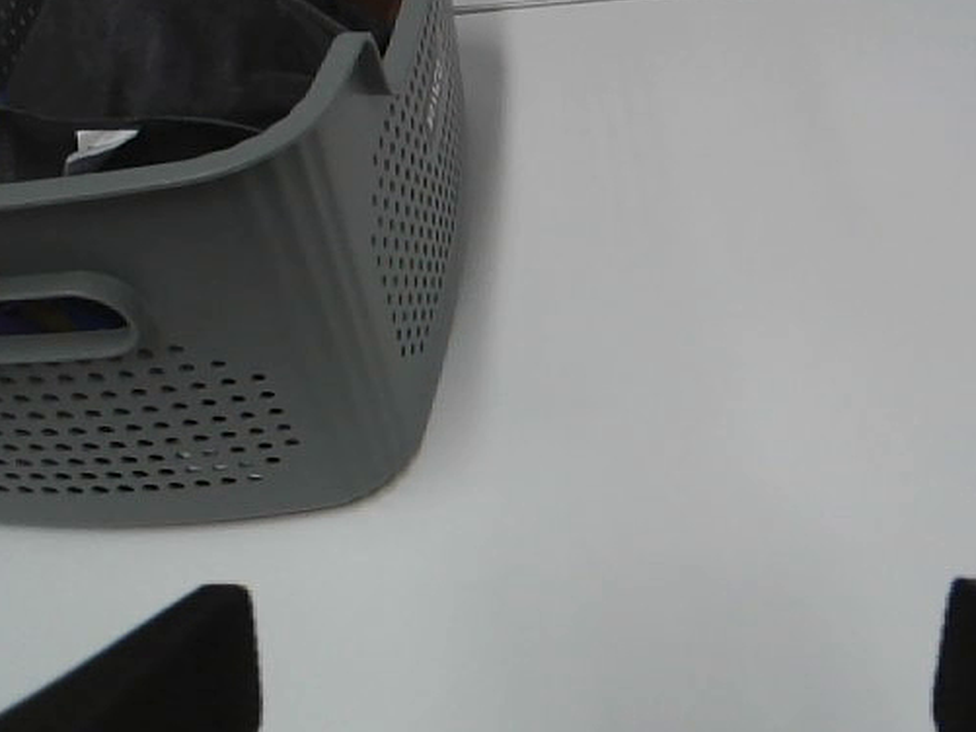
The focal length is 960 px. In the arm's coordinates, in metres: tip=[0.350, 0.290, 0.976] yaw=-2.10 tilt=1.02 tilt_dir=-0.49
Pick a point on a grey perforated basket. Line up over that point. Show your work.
Grey perforated basket: at (273, 304)
Going straight down, the gripper lands: below the picture
Gap right in the picture ≈ -0.113 m
Gap up in the picture ≈ 0.175 m
Picture right, in the arm's axes = (cos(yaw), sin(yaw)) = (cos(-2.10), sin(-2.10)) = (-0.505, -0.863)
Picture up, in the arm's axes = (-sin(yaw), cos(yaw)) = (0.863, -0.505)
Move = gap right × picture right + gap up × picture up = -0.113 × (-0.505, -0.863) + 0.175 × (0.863, -0.505) = (0.208, 0.009) m
New position = tip + move = (0.350, 0.290) + (0.208, 0.009) = (0.558, 0.299) m
Distance to move = √(0.208² + 0.009²) = 0.208 m
Lined up before the move (within 0.02 m)? 0.208 ≥ 0.02, so no
